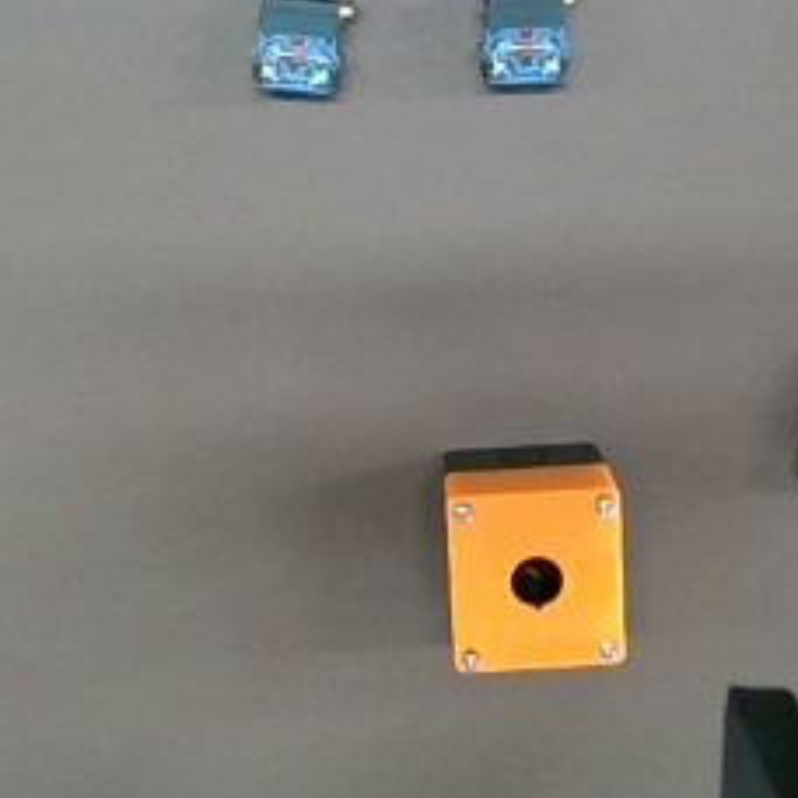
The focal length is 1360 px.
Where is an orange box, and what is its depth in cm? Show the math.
Position in the image: (533, 512)
Opposite edges: (450, 560), (621, 555)
Size in the image = √((621 − 450)² + (560 − 555)²) = 171 px
True size ≈ 7.1 cm
Distance = focal length × true size / size in the image = 1360 × 7.1 / 171 = 56.5 cm
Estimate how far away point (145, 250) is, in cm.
59.9
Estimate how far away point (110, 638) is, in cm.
62.8
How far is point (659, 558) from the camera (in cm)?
62.6
